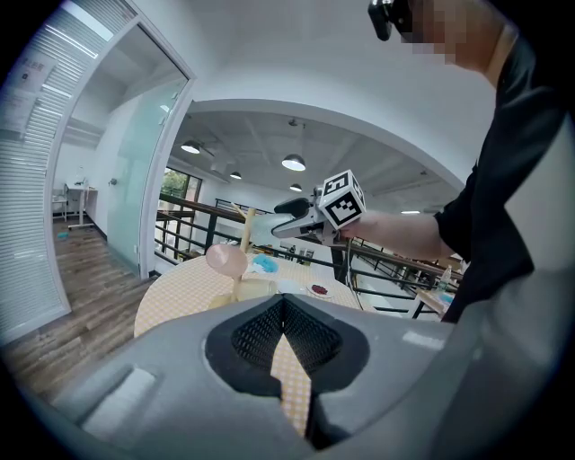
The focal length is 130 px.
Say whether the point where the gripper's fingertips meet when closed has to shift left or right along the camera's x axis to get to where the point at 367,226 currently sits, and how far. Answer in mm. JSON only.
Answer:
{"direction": "right", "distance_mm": 161}

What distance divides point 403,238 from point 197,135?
18.480 ft

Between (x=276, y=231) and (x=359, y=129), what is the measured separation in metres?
1.513

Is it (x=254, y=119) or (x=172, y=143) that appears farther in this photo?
(x=254, y=119)

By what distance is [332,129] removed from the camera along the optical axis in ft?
10.036

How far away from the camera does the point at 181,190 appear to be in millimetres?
4950

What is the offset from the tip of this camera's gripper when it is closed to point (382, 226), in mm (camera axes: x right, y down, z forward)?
(180, -55, 117)

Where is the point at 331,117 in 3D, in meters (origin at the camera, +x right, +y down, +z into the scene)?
(0.469, -1.077, 1.070)

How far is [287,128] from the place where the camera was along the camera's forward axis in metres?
3.350

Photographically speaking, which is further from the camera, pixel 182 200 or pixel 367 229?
pixel 182 200

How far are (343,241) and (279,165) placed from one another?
649.5 centimetres

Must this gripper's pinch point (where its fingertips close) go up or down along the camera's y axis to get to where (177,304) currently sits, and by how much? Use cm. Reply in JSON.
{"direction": "down", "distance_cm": 18.9}

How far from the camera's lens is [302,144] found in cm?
411.0

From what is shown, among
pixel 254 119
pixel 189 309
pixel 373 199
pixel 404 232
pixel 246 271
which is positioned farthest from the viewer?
pixel 373 199

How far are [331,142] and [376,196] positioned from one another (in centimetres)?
363.6

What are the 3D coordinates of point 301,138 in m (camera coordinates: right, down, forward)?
(0.545, -2.748, 3.753)

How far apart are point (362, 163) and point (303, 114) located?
4131 mm

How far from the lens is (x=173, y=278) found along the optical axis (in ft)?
1.438

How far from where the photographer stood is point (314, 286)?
2.291 ft

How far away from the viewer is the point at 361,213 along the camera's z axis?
0.740 ft

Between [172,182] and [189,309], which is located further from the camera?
[172,182]

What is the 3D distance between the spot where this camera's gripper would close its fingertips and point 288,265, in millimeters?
842

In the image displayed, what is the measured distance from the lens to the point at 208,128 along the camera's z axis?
340.4cm

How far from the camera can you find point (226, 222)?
22.017 feet

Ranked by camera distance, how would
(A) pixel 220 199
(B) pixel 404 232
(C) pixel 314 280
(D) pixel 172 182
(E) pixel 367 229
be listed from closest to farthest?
(B) pixel 404 232, (E) pixel 367 229, (C) pixel 314 280, (D) pixel 172 182, (A) pixel 220 199

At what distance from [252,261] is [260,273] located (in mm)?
116

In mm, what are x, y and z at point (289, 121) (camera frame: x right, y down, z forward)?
(119, -2111, 2308)
